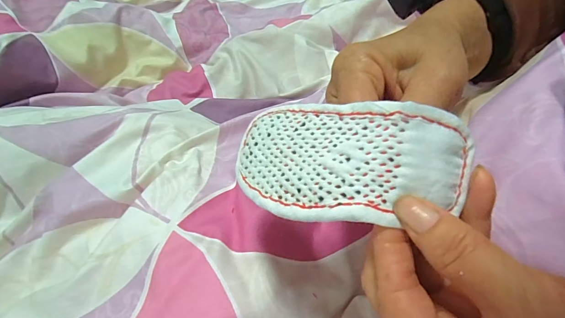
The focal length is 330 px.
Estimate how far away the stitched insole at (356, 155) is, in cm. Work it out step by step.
Edge pixels: (238, 154), (472, 167)
True size ≈ 11.6 cm
Size in the image = √((472 - 238)² + (167 - 154)²) = 234 px
Depth = focal length · true size / size in the image = 330 · 11.6 / 234 = 16.4 cm
